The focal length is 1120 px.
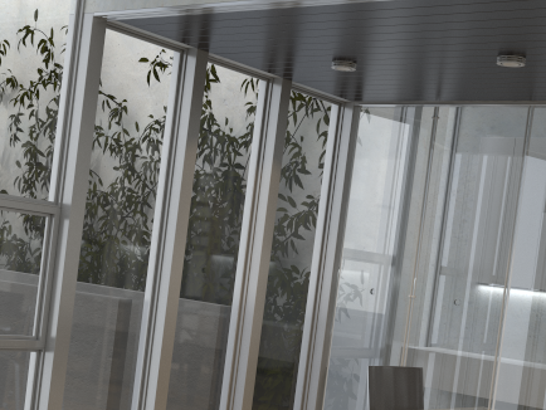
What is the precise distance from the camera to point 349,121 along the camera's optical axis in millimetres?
8483

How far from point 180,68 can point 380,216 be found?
80.0 inches

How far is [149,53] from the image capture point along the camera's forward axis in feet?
22.4

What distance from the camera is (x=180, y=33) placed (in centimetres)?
658

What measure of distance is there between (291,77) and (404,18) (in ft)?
6.81

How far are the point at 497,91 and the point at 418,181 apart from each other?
97cm

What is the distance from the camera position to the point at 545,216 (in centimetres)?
754

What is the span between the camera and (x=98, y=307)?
260 inches

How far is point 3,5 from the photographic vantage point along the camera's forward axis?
590 centimetres

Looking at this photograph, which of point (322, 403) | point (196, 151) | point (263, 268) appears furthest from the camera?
point (322, 403)

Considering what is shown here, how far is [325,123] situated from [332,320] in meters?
1.46

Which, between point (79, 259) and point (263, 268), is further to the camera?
point (263, 268)

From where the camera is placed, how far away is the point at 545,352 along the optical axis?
7409mm

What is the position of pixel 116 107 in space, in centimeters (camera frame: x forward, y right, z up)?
(662, -93, 58)

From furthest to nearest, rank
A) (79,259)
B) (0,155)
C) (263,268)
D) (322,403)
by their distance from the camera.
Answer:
1. (322,403)
2. (263,268)
3. (79,259)
4. (0,155)

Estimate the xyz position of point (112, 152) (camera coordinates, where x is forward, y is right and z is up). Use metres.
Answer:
(6.62, -0.95, 0.31)

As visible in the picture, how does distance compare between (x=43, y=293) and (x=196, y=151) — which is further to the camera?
(x=196, y=151)

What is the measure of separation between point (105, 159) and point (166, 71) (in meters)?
0.75

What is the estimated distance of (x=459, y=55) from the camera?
6.43m

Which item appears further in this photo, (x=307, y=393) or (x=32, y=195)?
(x=307, y=393)

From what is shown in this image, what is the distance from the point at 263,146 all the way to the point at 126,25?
5.19 feet

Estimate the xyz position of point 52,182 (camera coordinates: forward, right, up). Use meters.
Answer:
(6.24, -1.24, 0.13)

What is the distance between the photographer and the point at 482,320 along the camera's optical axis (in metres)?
7.71
